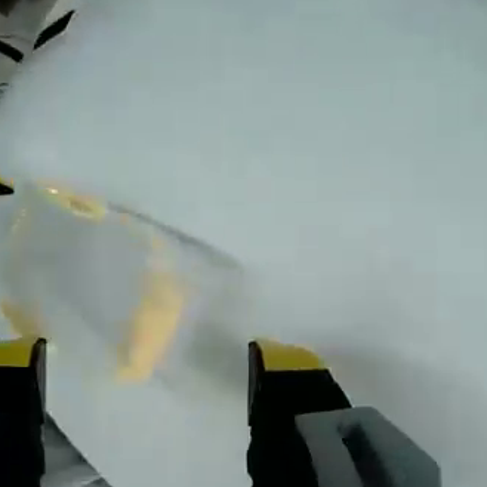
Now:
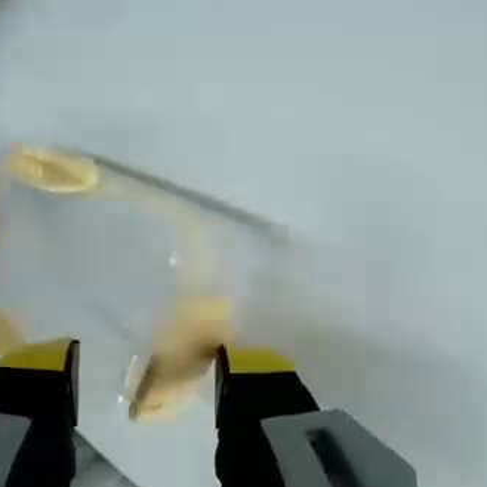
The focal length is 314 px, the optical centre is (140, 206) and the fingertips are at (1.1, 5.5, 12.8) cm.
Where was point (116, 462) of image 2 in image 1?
[93, 463]
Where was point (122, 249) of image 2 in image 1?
[115, 268]
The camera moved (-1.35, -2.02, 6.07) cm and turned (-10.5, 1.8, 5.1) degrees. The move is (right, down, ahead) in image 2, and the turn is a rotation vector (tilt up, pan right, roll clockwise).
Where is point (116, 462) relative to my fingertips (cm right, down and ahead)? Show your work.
Match in image 1: (93, 463)
Lens distortion: large, but it mostly cancels out here
Without the rotation = (93, 463) rotated by (10.5, -1.8, -5.1) degrees = (107, 382)
Parallax in y = 382 - 462 = -80 px
Pixels from centre = 382 - 206 = 176 px
Depth = (focal length · move down - pixels from centre · move ahead) / parallax = (314 · (-2.02) - 176 · 6.07) / (-80) = (-634.28 - 1068.32) / (-80) = -1702.6 / (-80) = 21.3 cm
Right of the camera ≈ -2.2 cm
Down from the camera ≈ 23.1 cm
Offset = (right, down, depth) - fingertips = (-2.2, 23.1, 21.3) - (1.1, 5.5, 12.8) = (-3.3, 17.6, 8.5) cm
Between the fingers? no
